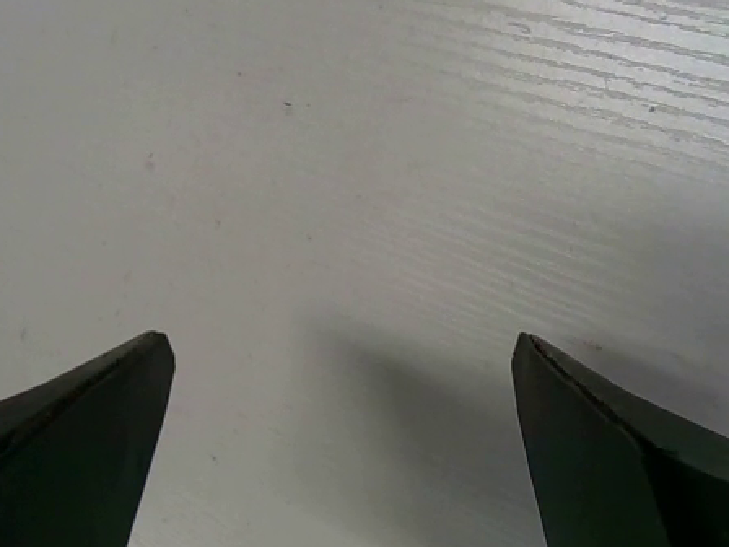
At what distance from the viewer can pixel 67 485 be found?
9.9 centimetres

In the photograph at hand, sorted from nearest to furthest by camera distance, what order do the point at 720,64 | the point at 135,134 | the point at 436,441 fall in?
the point at 720,64
the point at 436,441
the point at 135,134

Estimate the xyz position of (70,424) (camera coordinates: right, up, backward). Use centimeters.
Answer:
(-4.6, -2.4, -10.0)

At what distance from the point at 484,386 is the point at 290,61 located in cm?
12.7

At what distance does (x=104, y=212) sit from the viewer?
27.3cm

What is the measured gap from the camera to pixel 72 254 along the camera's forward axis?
28.7 cm

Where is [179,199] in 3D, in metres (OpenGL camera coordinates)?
(-0.073, 0.029, -0.252)

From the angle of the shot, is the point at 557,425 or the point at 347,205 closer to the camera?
the point at 557,425

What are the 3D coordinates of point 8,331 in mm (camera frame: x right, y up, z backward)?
(-178, -29, -317)

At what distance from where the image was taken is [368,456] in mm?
225

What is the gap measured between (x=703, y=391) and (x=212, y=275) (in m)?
0.173

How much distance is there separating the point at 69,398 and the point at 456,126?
136 millimetres

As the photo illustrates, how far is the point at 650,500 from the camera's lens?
7.9 cm

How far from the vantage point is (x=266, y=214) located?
0.233 metres

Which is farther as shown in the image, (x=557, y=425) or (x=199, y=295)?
(x=199, y=295)

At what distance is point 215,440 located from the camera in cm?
26.0

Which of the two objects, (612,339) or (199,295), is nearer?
(612,339)

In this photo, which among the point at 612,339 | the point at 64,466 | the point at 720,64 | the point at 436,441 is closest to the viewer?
the point at 64,466

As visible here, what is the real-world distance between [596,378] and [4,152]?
29.3 cm

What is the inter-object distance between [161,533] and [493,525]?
157 mm

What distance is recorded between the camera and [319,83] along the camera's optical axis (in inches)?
8.46

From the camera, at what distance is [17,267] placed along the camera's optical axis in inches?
12.10

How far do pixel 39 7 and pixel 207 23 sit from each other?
0.096m
